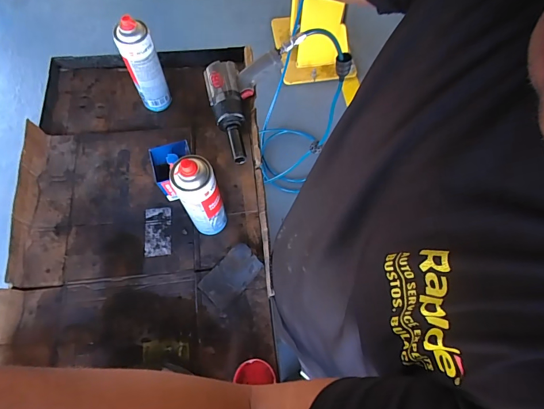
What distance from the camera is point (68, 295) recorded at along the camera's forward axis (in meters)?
0.63

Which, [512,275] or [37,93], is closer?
[512,275]

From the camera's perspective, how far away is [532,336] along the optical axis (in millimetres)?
161

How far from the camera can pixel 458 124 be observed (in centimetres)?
21.7

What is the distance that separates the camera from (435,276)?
213mm

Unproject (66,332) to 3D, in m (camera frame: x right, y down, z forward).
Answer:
(-0.360, 0.225, 0.607)

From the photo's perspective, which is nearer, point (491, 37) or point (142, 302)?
point (491, 37)

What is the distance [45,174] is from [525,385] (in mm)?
824

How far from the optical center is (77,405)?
0.650 feet

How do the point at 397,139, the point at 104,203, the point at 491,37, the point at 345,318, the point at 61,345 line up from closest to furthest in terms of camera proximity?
the point at 491,37 → the point at 397,139 → the point at 345,318 → the point at 61,345 → the point at 104,203

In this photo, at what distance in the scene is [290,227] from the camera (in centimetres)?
44.1

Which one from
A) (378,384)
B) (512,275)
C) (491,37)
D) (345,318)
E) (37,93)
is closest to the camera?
(512,275)

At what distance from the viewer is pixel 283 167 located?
1.70 m

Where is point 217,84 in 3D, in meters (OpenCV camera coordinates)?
(-0.119, -0.259, 0.751)

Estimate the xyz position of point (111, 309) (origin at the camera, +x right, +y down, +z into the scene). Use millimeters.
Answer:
(-290, 189, 626)

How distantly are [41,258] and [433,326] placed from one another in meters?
0.69

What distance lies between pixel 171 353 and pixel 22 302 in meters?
0.29

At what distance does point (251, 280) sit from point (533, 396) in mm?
514

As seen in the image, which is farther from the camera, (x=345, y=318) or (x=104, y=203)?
(x=104, y=203)

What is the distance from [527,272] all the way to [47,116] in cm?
91.2

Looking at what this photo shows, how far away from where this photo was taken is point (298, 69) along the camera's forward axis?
75.00 inches

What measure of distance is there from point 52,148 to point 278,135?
114.8 cm

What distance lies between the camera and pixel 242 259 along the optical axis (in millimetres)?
652
